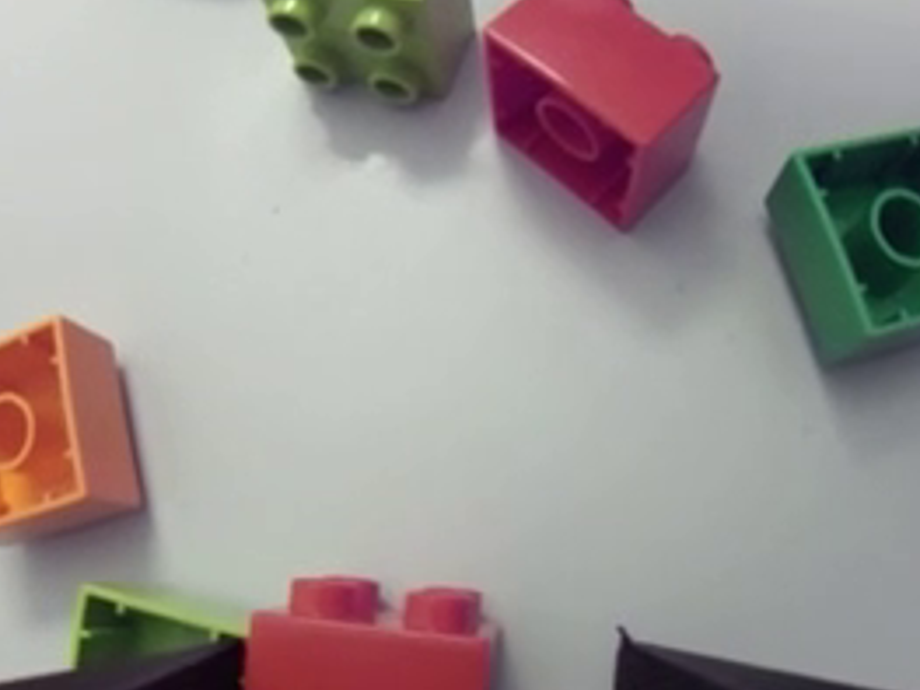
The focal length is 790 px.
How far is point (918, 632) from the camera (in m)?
0.116
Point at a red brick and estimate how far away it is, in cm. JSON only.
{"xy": [369, 684], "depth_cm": 9.7}
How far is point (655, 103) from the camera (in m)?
0.102
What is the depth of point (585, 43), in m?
0.105
